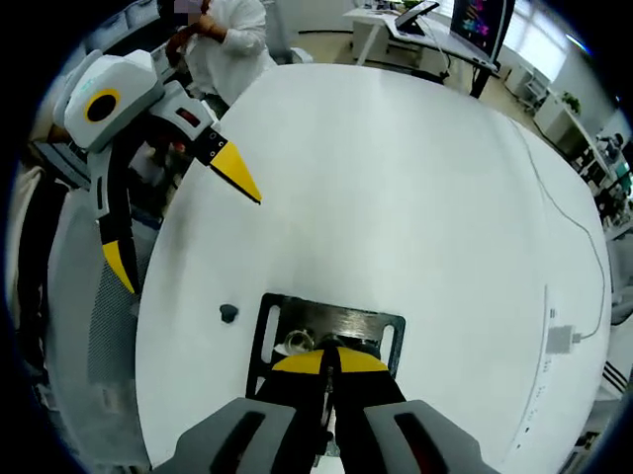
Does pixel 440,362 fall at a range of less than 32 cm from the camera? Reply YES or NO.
YES
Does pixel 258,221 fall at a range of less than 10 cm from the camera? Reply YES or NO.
NO
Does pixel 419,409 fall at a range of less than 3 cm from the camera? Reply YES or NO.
NO
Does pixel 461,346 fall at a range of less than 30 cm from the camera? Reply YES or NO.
YES
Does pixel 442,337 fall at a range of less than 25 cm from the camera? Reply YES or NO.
YES
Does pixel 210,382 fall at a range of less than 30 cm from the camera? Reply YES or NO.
YES
